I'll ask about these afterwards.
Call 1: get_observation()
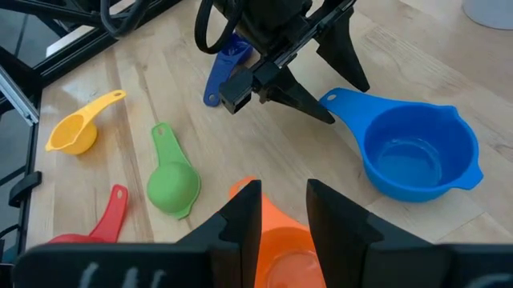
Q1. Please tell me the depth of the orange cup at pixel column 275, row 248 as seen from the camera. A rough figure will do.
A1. 0.23m

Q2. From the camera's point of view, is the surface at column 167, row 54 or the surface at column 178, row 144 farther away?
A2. The surface at column 167, row 54

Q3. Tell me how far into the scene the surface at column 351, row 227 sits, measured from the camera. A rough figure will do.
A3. 0.07m

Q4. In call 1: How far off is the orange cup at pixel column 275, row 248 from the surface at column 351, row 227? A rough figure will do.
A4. 0.17m

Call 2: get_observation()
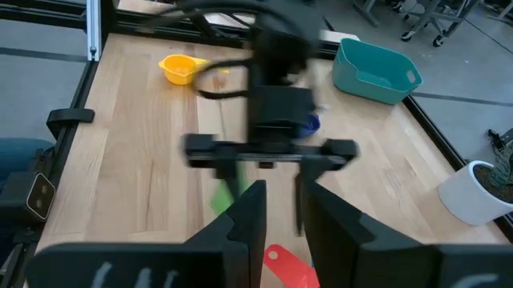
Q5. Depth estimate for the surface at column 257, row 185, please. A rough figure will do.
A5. 0.10m

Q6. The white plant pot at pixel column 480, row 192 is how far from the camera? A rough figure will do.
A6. 0.42m

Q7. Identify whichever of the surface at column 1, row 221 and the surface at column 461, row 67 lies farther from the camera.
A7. The surface at column 461, row 67

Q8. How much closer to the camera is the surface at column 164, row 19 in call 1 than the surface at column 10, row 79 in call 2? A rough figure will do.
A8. 0.86m

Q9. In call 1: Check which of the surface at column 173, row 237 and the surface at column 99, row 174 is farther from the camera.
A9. The surface at column 99, row 174

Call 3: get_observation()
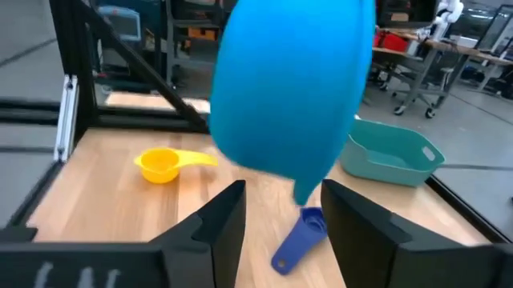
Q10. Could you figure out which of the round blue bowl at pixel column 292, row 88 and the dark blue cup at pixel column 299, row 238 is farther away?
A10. The dark blue cup

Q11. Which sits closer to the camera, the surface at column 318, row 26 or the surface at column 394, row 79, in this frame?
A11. The surface at column 318, row 26

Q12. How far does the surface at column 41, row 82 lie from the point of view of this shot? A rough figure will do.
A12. 2.31m

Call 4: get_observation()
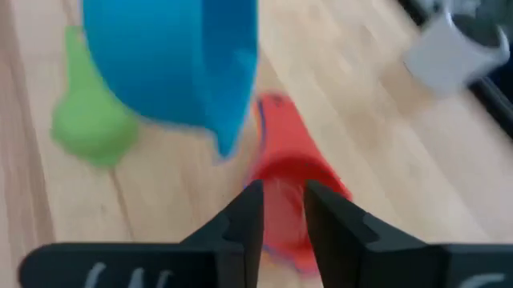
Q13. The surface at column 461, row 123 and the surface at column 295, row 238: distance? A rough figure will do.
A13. 0.32m

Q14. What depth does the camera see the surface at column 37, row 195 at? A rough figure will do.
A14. 0.18m

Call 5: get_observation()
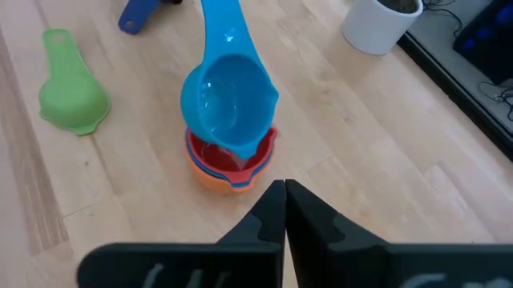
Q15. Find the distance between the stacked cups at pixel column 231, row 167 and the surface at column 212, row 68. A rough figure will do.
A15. 0.08m

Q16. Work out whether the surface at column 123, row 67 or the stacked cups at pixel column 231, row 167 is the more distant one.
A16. The surface at column 123, row 67

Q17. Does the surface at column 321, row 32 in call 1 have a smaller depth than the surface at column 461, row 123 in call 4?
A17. Yes

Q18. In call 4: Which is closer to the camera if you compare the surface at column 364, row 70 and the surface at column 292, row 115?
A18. The surface at column 292, row 115

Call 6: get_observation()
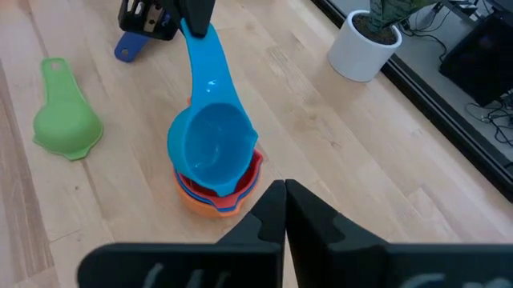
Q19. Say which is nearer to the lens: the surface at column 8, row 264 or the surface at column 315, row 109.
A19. The surface at column 8, row 264

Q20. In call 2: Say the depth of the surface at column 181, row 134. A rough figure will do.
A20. 0.43m

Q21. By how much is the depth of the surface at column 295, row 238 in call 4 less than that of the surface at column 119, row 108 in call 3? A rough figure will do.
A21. 0.38m

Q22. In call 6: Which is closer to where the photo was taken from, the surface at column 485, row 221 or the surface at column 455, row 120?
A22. The surface at column 485, row 221

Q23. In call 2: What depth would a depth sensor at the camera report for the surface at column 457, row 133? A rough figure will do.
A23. 2.22m

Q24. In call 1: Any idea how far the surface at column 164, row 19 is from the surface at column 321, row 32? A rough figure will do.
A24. 0.40m

